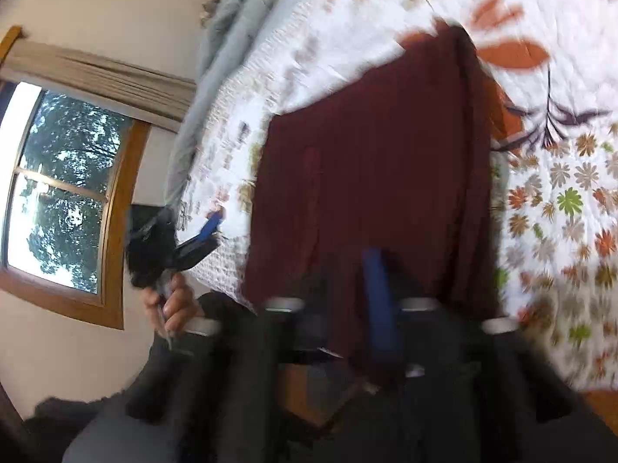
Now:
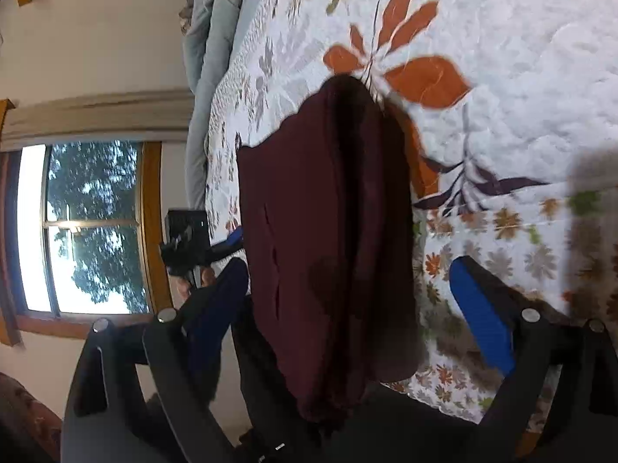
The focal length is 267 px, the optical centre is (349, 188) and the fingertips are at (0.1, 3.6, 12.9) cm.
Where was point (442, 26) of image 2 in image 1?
[527, 21]
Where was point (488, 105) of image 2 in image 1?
[565, 67]
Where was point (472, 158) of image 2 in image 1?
[554, 102]
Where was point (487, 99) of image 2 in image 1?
[564, 64]
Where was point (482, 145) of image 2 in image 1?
[561, 92]
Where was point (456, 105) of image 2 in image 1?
[540, 67]
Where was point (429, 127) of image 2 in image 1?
[515, 84]
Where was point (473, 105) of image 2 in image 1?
[554, 67]
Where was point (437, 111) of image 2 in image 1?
[524, 71]
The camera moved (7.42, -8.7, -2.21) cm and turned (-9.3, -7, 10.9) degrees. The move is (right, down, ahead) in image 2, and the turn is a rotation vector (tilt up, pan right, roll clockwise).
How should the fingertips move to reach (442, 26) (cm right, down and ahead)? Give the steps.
In image 1: (527, 21)
Lens distortion: too large to triangulate
Estimated depth ≈ 12.9 cm
Right of the camera ≈ 5.4 cm
Down from the camera ≈ -9.5 cm
Offset = (right, down, depth) − fingertips = (5.4, -9.5, 12.9) − (0.1, 3.6, 12.9) = (5.3, -13.1, 0.0) cm
Between the fingers? no
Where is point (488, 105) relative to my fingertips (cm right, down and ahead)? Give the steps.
In image 1: (565, 67)
Lens distortion: too large to triangulate
Estimated depth ≈ 11.2 cm
Right of the camera ≈ 6.7 cm
Down from the camera ≈ -4.0 cm
Offset = (right, down, depth) − fingertips = (6.7, -4.0, 11.2) − (0.1, 3.6, 12.9) = (6.6, -7.6, -1.7) cm
Between the fingers? no
